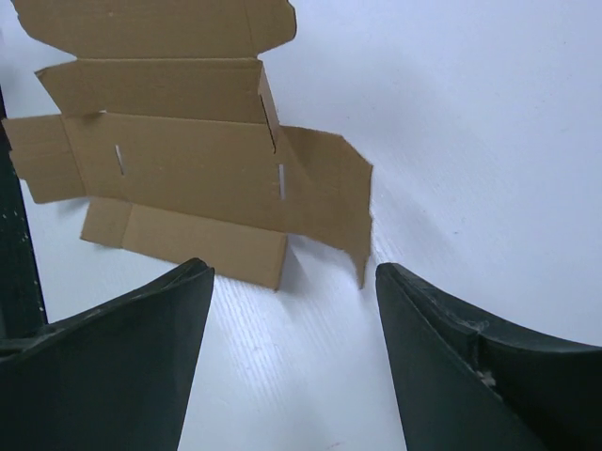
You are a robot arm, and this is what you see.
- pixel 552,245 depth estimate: 28.7 cm
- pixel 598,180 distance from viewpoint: 29.4 cm
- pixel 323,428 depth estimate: 28.1 cm
